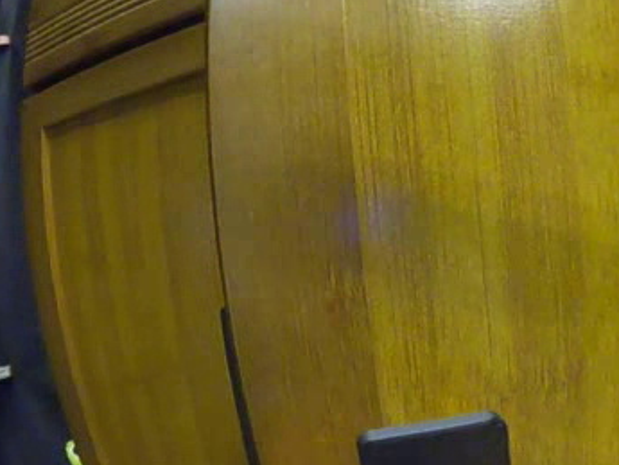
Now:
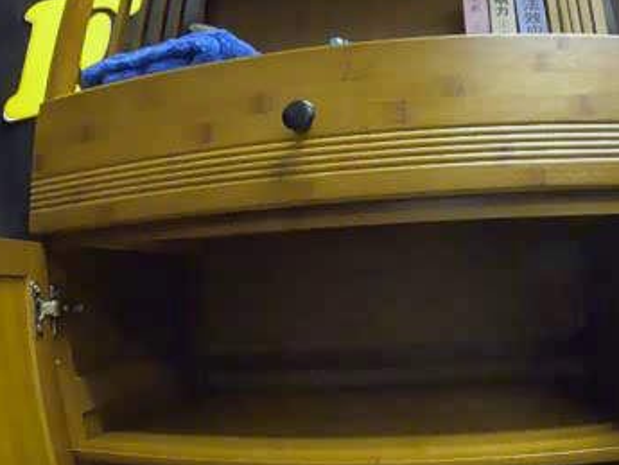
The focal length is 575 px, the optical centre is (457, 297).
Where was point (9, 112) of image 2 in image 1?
hidden
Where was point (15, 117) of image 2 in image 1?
hidden
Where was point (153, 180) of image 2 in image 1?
out of view
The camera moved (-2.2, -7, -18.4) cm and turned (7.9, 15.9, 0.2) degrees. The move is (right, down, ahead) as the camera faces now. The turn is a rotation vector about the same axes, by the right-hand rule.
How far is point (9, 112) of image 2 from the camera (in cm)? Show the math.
Same point in image 1: hidden, so can't triangulate
Estimated depth ≈ 82.1 cm
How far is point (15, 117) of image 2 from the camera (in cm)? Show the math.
Same point in image 1: hidden, so can't triangulate
Estimated depth ≈ 82.2 cm
